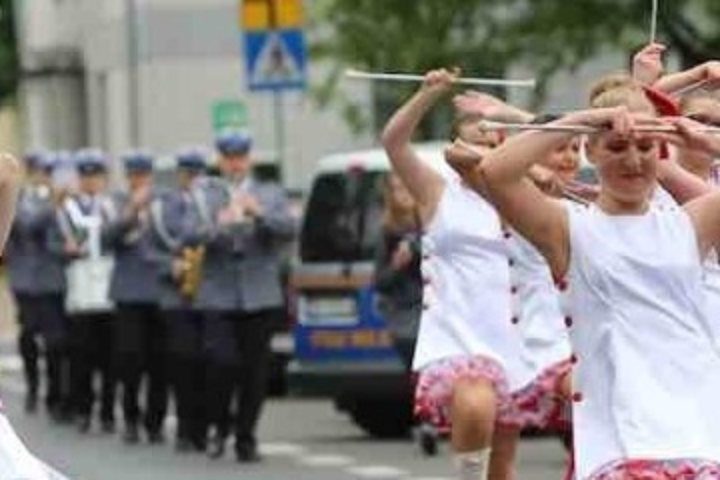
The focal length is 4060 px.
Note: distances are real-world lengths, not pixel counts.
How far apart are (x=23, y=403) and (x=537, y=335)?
18.4 metres

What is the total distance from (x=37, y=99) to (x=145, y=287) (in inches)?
1774

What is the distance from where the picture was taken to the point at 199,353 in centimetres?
2598

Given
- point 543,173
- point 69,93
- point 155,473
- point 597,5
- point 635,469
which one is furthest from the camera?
point 69,93

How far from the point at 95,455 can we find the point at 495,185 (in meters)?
16.8

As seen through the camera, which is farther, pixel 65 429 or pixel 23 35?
pixel 23 35

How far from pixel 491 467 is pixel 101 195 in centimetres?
1468

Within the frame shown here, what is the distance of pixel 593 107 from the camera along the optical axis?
10771 mm

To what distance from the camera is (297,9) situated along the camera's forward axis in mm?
35534

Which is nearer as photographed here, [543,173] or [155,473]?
[543,173]

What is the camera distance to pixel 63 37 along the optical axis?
70459 millimetres

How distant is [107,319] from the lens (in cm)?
2951

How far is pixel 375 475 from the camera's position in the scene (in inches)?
910

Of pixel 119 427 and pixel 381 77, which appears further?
pixel 119 427

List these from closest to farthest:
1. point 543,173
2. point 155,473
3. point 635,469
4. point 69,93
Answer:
point 635,469
point 543,173
point 155,473
point 69,93

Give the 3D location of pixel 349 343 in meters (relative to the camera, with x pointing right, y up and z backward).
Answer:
(-0.07, -0.66, -26.20)

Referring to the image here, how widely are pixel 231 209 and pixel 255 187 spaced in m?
0.27

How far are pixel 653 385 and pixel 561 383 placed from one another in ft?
18.6

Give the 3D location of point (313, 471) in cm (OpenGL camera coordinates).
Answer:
(-27, -135, -2375)

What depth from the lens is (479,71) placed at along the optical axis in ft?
134

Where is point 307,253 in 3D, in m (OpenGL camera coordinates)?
(-0.35, -0.09, -26.66)

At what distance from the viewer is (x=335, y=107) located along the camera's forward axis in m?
59.5

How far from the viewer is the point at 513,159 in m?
9.61
